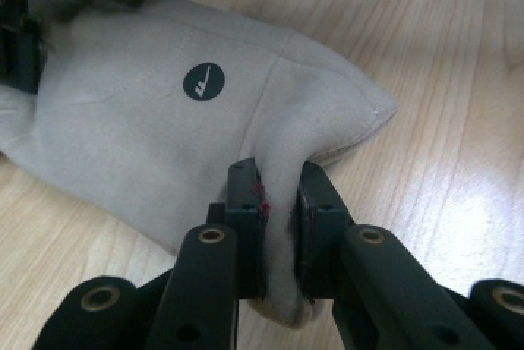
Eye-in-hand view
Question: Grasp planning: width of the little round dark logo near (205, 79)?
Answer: Side to side, the width of the little round dark logo near (205, 79) is about 0.7 inches.

